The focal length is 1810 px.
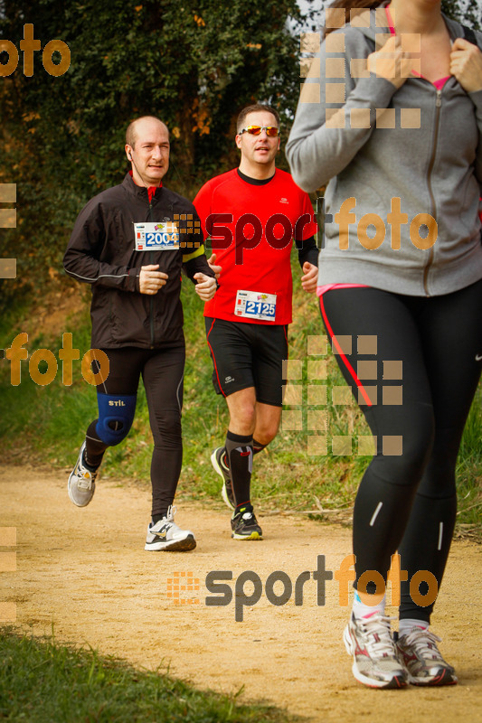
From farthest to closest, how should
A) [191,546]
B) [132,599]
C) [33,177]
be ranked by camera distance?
[33,177], [191,546], [132,599]

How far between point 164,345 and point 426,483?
17.9 ft

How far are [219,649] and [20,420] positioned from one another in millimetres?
19952

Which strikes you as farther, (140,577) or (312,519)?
(312,519)

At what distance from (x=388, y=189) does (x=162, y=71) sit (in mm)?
21116

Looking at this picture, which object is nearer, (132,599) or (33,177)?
(132,599)

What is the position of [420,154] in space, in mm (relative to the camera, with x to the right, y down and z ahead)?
(544, -625, 5465)

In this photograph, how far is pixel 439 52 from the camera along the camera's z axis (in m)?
5.67

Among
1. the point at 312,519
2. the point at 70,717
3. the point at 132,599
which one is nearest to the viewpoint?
the point at 70,717

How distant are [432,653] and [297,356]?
14218 millimetres

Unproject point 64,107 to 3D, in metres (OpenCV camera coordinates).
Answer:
(-2.85, -4.10, 29.22)

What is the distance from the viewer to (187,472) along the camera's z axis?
18094 mm

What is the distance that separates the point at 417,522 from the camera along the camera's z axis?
5.96 m

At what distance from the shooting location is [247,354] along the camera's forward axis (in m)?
12.0

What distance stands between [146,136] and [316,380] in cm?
762

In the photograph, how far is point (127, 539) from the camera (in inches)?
473

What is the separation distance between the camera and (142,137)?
446 inches

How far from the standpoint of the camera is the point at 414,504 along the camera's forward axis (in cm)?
601

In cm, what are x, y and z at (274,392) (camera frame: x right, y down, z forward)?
(23, 21, 1233)

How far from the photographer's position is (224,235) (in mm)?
12344

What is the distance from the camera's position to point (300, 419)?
1762 cm

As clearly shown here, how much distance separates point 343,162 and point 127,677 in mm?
1729
